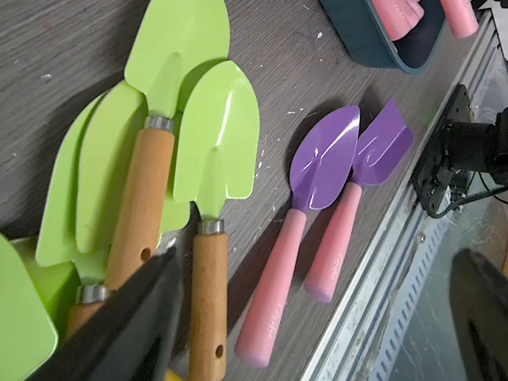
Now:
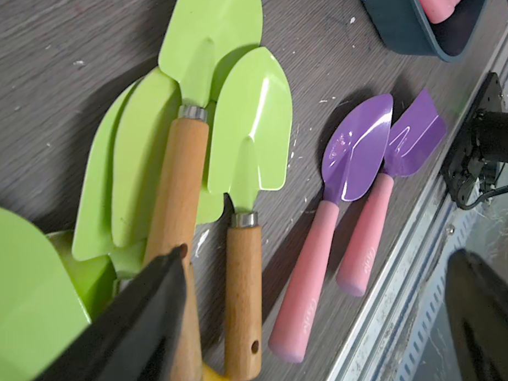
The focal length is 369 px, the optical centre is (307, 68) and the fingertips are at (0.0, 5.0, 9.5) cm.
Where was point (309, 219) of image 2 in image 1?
[277, 227]
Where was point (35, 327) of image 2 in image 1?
[0, 333]
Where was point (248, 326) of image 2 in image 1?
[213, 331]
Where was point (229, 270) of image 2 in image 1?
[195, 276]
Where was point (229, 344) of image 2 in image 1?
[194, 349]
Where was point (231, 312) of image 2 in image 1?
[196, 317]
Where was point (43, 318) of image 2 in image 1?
[7, 324]
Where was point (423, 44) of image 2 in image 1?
[386, 57]
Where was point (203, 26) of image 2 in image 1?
[170, 41]
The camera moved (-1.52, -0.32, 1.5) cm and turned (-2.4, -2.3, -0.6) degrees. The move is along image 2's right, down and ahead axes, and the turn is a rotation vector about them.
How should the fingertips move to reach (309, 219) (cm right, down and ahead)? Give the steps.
In image 1: (277, 227)
Lens distortion: small
With the camera's turn undone = (277, 227) rotated by (2.4, 2.3, 0.6) degrees = (291, 208)
Parallax in x = 291 - 309 = -18 px
Pixels from centre = 291 - 307 = -16 px
Depth = (focal length × move right - pixels from centre × move ahead) / parallax = (369 × (-1.52) - (-16) × 1.5) / (-18) = (-560.88 - (-24)) / (-18) = -536.88 / (-18) = 29.8 cm
Right of the camera ≈ 0.2 cm
Down from the camera ≈ 11.5 cm
Offset = (right, down, depth) - fingertips = (0.2, 11.5, 29.8) - (0.0, 5.0, 9.5) = (0.2, 6.5, 20.3) cm
Is that point where the fingertips would close? no
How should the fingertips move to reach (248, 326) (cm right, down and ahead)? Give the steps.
In image 1: (213, 331)
Lens distortion: small
With the camera's turn undone = (213, 331) rotated by (2.4, 2.3, 0.6) degrees = (228, 305)
Parallax in y = 305 - 326 = -21 px
Pixels from centre = 305 - 68 = 237 px
Depth = (focal length × move down - pixels from centre × move ahead) / parallax = (369 × (-0.32) - 237 × 1.5) / (-21) = (-118.08 - 355.5) / (-21) = -473.58 / (-21) = 22.6 cm
Right of the camera ≈ -3.6 cm
Down from the camera ≈ 14.9 cm
Offset = (right, down, depth) - fingertips = (-3.6, 14.9, 22.6) - (0.0, 5.0, 9.5) = (-3.6, 9.9, 13.1) cm
Is that point where the fingertips would close? no
